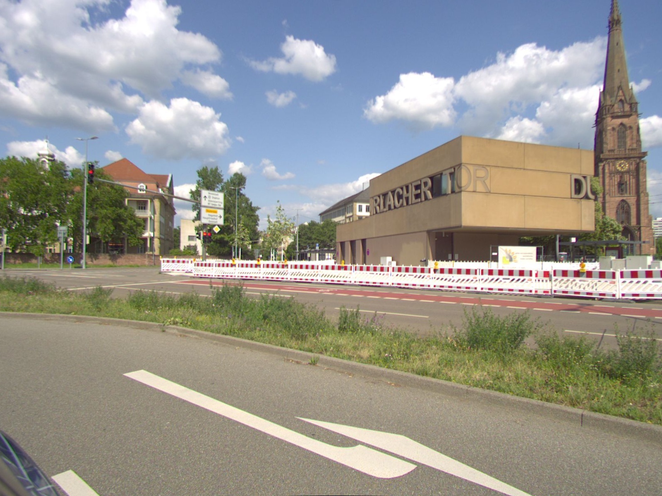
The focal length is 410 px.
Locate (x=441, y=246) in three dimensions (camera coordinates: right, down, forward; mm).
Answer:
(6763, -91, 25049)

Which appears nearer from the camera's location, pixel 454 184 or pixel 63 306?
pixel 63 306

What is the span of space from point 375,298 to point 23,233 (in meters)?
81.6

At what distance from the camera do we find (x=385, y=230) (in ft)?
100

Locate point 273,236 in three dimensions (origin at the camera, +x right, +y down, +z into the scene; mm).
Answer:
(-4647, -922, 33500)

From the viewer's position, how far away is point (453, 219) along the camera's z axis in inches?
867

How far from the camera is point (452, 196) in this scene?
22.1 metres

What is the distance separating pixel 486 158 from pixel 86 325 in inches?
777

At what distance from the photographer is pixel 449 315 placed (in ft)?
34.6

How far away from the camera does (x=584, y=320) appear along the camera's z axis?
9.44m

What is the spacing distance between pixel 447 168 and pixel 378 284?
7629 millimetres

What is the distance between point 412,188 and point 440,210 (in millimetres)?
3741

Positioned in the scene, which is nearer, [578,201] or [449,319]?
[449,319]

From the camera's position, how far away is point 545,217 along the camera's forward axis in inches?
900

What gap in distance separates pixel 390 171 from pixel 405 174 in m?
2.42

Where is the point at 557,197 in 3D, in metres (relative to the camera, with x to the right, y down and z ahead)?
(12.91, -2.77, 23.16)

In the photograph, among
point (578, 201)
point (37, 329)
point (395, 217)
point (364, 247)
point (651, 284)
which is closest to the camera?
point (37, 329)

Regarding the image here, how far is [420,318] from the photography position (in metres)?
10.2

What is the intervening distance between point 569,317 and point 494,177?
523 inches

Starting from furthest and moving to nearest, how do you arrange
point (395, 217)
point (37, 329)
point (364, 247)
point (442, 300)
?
point (364, 247), point (395, 217), point (442, 300), point (37, 329)

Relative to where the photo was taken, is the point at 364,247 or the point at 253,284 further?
the point at 364,247

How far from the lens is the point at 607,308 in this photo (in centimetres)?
1174

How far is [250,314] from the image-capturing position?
9.03m
